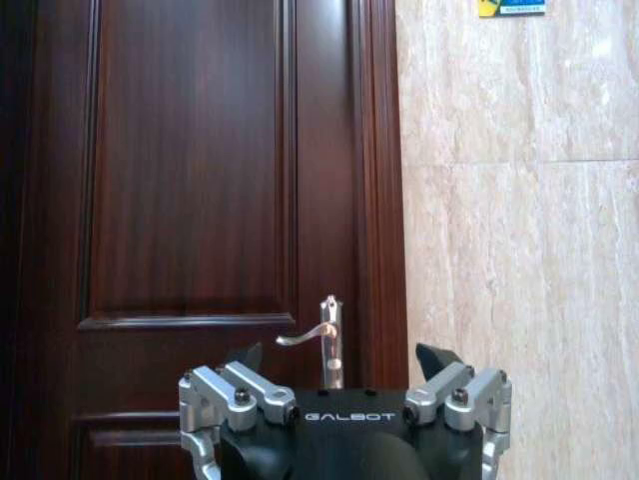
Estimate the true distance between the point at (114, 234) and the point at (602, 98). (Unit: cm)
93.3 cm

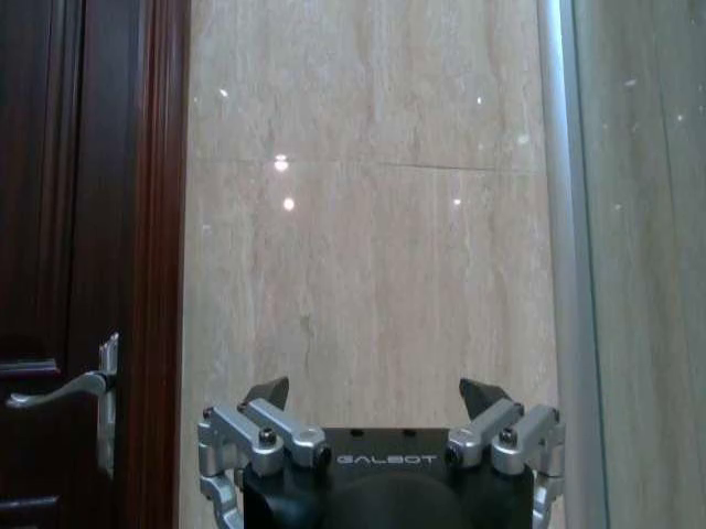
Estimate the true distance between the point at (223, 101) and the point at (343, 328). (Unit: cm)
27.0 cm

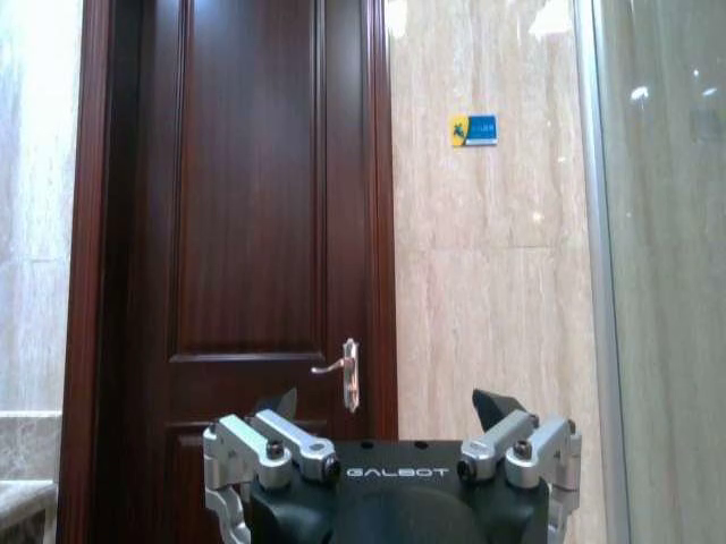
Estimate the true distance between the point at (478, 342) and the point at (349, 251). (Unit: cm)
38.7 cm

